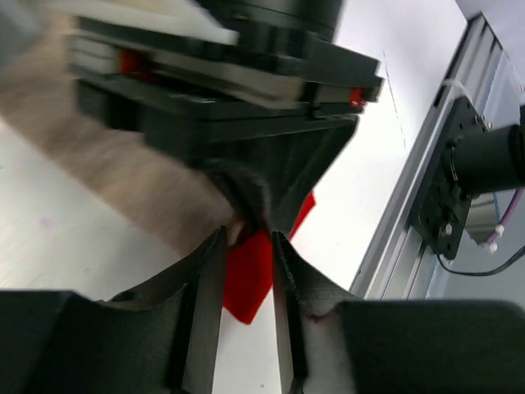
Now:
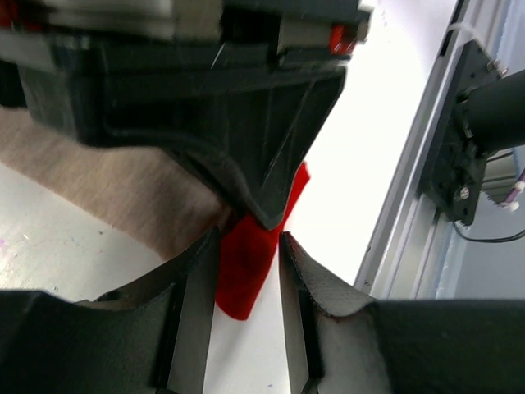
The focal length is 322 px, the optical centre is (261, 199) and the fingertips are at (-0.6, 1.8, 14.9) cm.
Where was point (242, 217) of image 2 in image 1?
[256, 232]
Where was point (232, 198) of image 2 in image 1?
[253, 215]
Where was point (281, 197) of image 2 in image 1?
[291, 218]
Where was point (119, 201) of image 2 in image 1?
[150, 207]
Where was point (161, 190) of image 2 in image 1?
[187, 201]
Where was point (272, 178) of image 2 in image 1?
[287, 201]
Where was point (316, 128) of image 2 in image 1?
[327, 163]
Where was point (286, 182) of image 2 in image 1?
[297, 206]
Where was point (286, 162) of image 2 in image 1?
[299, 189]
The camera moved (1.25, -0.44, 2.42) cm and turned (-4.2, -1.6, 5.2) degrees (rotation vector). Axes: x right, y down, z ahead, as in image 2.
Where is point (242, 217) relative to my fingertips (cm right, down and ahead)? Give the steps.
Match in image 1: (256, 232)
Lens distortion: small
Corrected for the turn = (256, 232) rotated by (4.2, 1.6, -5.2) degrees = (267, 208)
Parallax in x = 267 - 242 = 25 px
Pixels from centre = 267 - 261 = 6 px
Depth = (focal length · move right - pixels from centre · move ahead) / parallax = (322 · 1.25 - 6 · 2.42) / 25 = (402.5 - 14.52) / 25 = 387.98 / 25 = 15.5 cm
Right of the camera = (x - centre x) · depth / focal length = (242 - 261) · 15.5 / 322 = -0.9 cm
Down from the camera = (y - centre y) · depth / focal length = (217 - 199) · 15.5 / 322 = 0.9 cm
Offset = (right, down, depth) - fingertips = (-0.9, 0.9, 15.5) - (-0.6, 1.8, 14.9) = (-0.3, -0.9, 0.6) cm
If I closed now, would that point be between the fingertips? maybe
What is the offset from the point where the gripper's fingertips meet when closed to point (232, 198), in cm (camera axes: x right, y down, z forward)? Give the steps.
Match in image 1: (253, 215)
Lens distortion: small
Corrected for the turn = (253, 215) rotated by (4.2, 1.6, -5.2) degrees = (262, 192)
Parallax in x = 262 - 232 = 30 px
Pixels from centre = 262 - 261 = 1 px
Depth = (focal length · move right - pixels from centre · move ahead) / parallax = (322 · 1.25 - 1 · 2.42) / 30 = (402.5 - 2.42) / 30 = 400.08 / 30 = 13.3 cm
Right of the camera = (x - centre x) · depth / focal length = (232 - 261) · 13.3 / 322 = -1.2 cm
Down from the camera = (y - centre y) · depth / focal length = (198 - 199) · 13.3 / 322 = 0.0 cm
Offset = (right, down, depth) - fingertips = (-1.2, 0.0, 13.3) - (-0.6, 1.8, 14.9) = (-0.6, -1.8, -1.6) cm
If I closed now, would that point be between the fingertips? no
